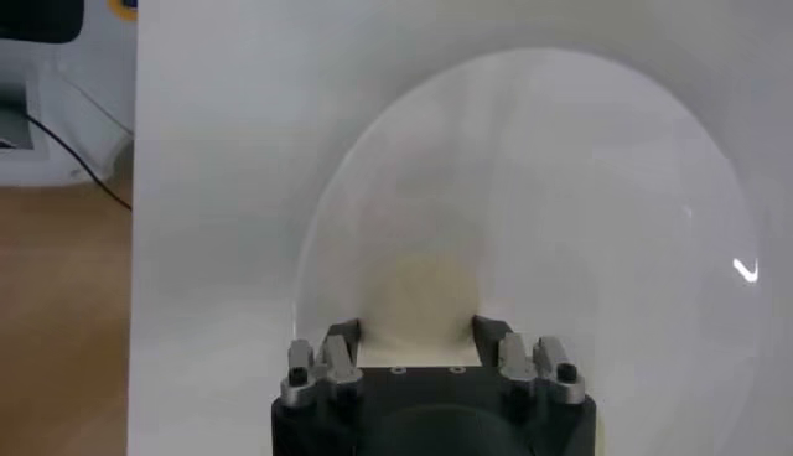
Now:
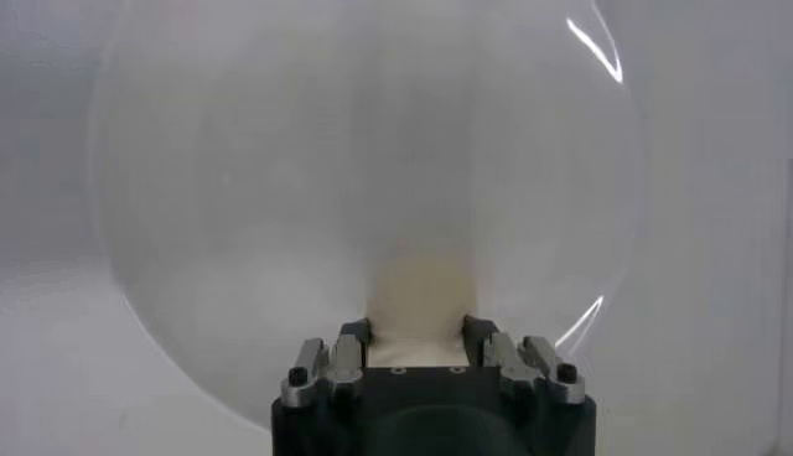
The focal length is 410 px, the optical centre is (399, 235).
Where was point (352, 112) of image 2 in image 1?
[499, 246]
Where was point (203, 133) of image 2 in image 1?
[377, 263]
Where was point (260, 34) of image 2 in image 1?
[433, 180]
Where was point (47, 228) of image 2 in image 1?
[237, 334]
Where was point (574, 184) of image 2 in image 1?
[690, 320]
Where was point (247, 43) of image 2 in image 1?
[422, 188]
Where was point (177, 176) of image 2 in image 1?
[353, 301]
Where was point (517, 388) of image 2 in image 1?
on the gripper
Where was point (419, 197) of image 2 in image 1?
[548, 324]
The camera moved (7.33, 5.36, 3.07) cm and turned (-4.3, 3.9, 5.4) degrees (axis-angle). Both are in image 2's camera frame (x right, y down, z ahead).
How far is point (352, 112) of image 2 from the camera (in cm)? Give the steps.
In image 1: (499, 246)
Lens distortion: small
Corrected for the turn = (499, 246) rotated by (4.3, -3.9, -5.4) degrees = (469, 207)
Parallax in x = 469 - 352 = 117 px
Pixels from centre = 469 - 399 = 70 px
Depth = (focal length * move right - pixels from centre * move ahead) / parallax = (410 * 7.33 - 70 * 3.07) / 117 = (3005.3 - 214.9) / 117 = 2790.4 / 117 = 23.8 cm
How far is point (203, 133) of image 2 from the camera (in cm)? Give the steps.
In image 1: (377, 263)
Lens distortion: small
Corrected for the turn = (377, 263) rotated by (4.3, -3.9, -5.4) degrees = (350, 236)
Parallax in x = 350 - 203 = 147 px
Pixels from centre = 350 - 399 = -49 px
Depth = (focal length * move right - pixels from centre * move ahead) / parallax = (410 * 7.33 - (-49) * 3.07) / 147 = (3005.3 - (-150.43)) / 147 = 3155.73 / 147 = 21.5 cm
